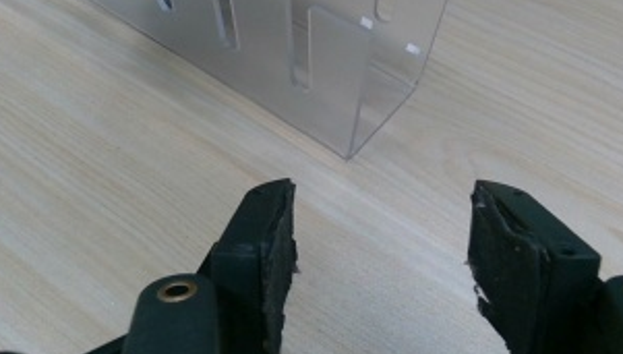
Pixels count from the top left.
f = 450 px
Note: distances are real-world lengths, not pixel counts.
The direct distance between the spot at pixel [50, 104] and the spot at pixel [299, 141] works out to 11.4cm.
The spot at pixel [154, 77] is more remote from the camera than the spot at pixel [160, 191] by 3.7cm.
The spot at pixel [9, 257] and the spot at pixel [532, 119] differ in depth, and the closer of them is the spot at pixel [9, 257].
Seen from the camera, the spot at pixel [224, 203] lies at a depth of 18.8cm.
